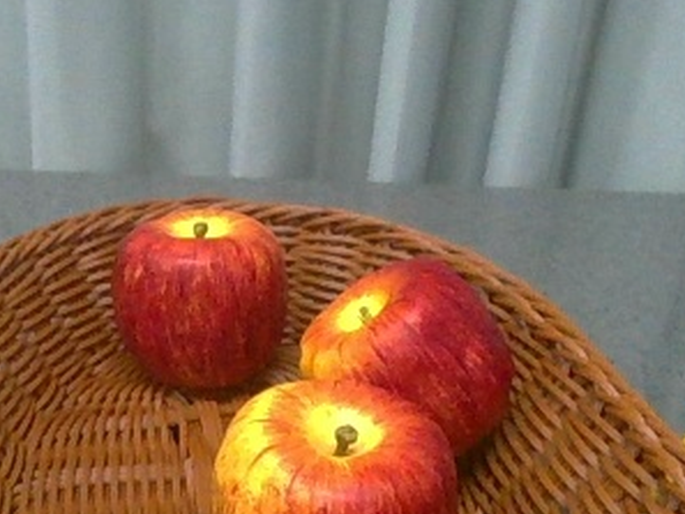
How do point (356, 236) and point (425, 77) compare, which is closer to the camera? point (356, 236)
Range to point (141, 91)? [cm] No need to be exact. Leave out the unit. 65
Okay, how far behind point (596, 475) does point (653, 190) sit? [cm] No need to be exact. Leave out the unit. 42
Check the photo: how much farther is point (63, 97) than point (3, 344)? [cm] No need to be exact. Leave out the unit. 27
